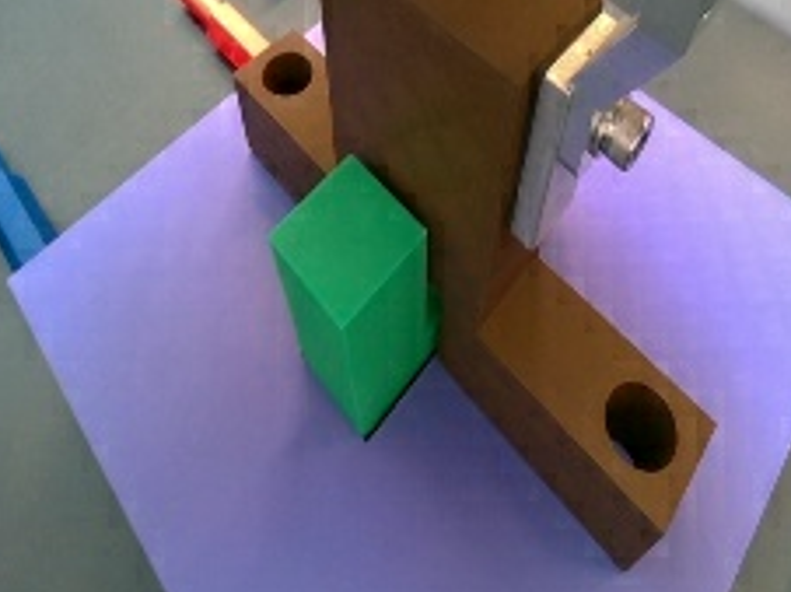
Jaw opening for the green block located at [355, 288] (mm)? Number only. 62
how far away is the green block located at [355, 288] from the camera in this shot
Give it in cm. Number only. 13.7
